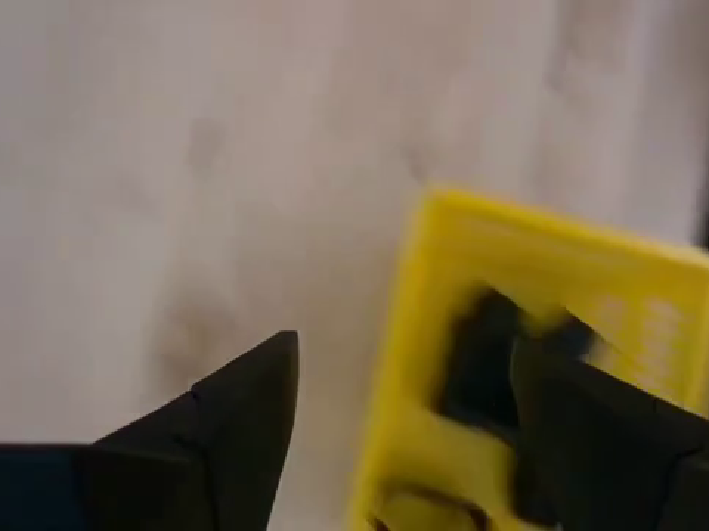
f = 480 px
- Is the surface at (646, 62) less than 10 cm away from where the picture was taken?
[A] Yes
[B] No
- [B] No
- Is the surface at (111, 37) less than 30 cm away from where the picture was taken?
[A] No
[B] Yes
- [B] Yes
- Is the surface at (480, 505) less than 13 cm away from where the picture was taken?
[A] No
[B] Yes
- [A] No
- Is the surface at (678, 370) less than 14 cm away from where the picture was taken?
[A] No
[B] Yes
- [A] No
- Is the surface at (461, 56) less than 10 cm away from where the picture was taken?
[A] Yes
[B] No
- [B] No
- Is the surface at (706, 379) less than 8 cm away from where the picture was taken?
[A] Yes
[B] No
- [B] No
